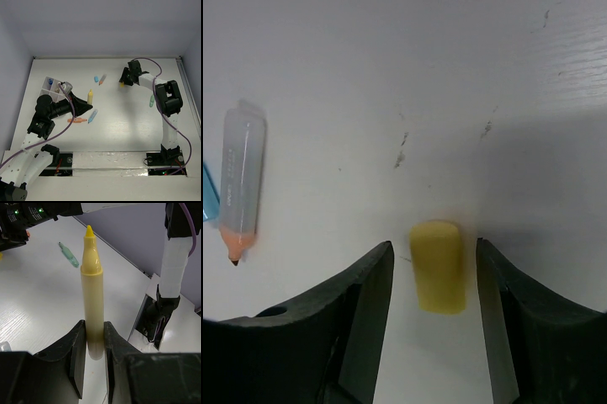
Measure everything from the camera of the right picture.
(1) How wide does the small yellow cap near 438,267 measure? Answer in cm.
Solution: 2.4
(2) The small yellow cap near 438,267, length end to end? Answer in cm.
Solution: 4.3
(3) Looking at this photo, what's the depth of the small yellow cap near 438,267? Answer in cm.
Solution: 14.7
